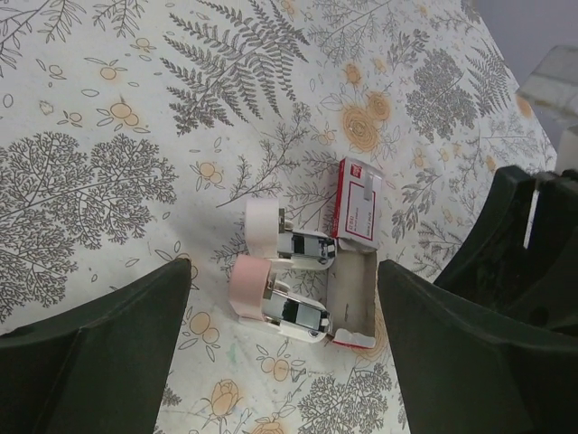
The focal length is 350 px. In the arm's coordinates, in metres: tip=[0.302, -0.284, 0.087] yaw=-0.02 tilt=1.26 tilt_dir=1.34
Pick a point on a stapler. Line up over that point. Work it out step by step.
Stapler: pixel (250, 282)
Going straight down, the gripper lands at: (270, 269)
Error right in the image ~ -0.007 m
Error up in the image ~ -0.006 m
Image right, in the arm's axes = (cos(yaw), sin(yaw)) = (cos(-0.02), sin(-0.02)) = (1.000, -0.020)
Image up, in the arm's axes = (-sin(yaw), cos(yaw)) = (0.020, 1.000)
Move = error right * image right + error up * image up = -0.007 * (1.000, -0.020) + (-0.006) * (0.020, 1.000) = (-0.007, -0.006) m
New position = tip + move = (0.302, -0.284) + (-0.007, -0.006) = (0.295, -0.290) m
Length of the move = sqrt((-0.007)**2 + (-0.006)**2) = 0.009 m
Already lined up (within 0.02 m)? 0.009 < 0.02, so yes
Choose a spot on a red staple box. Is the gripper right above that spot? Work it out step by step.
Red staple box: pixel (357, 201)
Going straight down, the gripper lands at: (270, 269)
Error right in the image ~ 0.103 m
Error up in the image ~ 0.070 m
Image right, in the arm's axes = (cos(yaw), sin(yaw)) = (cos(-0.02), sin(-0.02)) = (1.000, -0.020)
Image up, in the arm's axes = (-sin(yaw), cos(yaw)) = (0.020, 1.000)
Move = error right * image right + error up * image up = 0.103 * (1.000, -0.020) + 0.070 * (0.020, 1.000) = (0.104, 0.068) m
New position = tip + move = (0.302, -0.284) + (0.104, 0.068) = (0.406, -0.216) m
Length of the move = sqrt(0.104**2 + 0.068**2) = 0.124 m
Lined up (within 0.02 m)? 0.124 >= 0.02, so no
